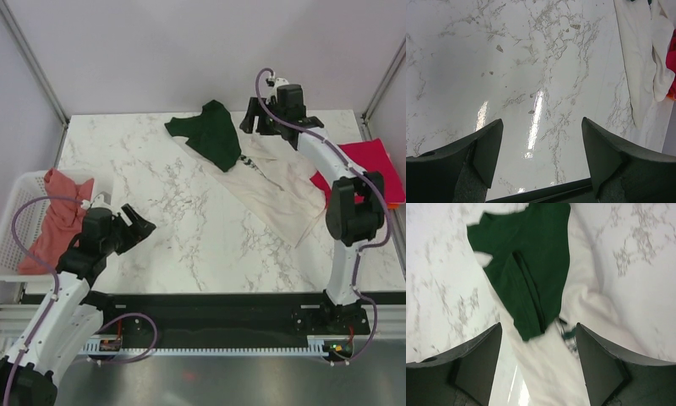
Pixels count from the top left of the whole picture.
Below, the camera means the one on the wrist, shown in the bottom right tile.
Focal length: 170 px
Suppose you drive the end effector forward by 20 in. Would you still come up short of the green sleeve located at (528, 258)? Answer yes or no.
no

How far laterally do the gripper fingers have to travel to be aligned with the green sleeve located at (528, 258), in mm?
20 mm to the left to line up with the green sleeve located at (528, 258).

